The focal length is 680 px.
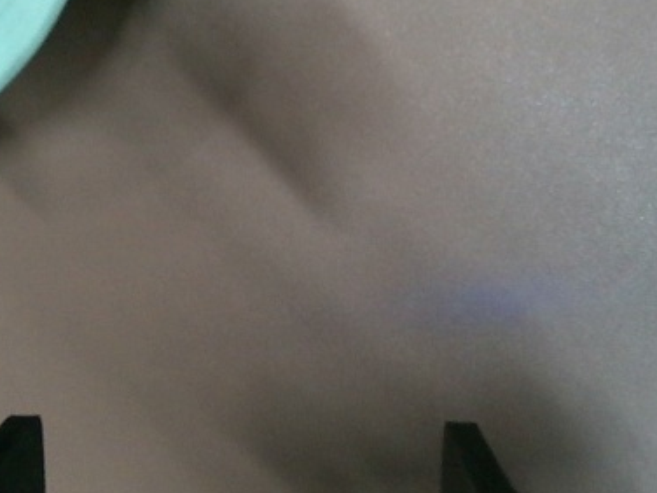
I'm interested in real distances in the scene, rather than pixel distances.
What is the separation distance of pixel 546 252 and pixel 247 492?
5.98 inches

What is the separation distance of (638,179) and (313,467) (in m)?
0.158

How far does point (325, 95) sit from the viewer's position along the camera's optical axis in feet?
0.656

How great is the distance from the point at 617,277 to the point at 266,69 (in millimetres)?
131

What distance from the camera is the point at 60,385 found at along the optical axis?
0.256 m

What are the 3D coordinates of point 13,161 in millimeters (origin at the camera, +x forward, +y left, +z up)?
(213, 103, 28)

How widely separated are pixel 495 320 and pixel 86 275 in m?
0.141

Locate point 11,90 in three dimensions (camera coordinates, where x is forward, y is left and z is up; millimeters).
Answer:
(202, 99, 49)

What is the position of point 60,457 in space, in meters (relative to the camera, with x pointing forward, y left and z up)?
(0.274, 0.109, -0.086)

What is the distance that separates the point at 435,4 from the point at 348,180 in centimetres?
5.9

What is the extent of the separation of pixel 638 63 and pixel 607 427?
0.435 feet

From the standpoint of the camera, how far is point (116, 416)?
26.2 cm

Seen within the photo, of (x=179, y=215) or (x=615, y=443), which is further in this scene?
(x=615, y=443)

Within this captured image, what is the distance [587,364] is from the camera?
0.793ft

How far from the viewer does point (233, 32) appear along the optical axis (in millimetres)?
192

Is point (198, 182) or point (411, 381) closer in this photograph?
point (198, 182)

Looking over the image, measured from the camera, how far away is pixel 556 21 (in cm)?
18.8

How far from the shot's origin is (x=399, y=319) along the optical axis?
0.236 meters

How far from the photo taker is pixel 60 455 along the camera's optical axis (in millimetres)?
273

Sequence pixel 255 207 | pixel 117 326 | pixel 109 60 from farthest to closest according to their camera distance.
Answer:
pixel 117 326 → pixel 255 207 → pixel 109 60

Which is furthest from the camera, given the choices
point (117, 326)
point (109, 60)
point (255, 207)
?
point (117, 326)

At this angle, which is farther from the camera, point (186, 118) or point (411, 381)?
point (411, 381)

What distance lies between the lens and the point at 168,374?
252 millimetres
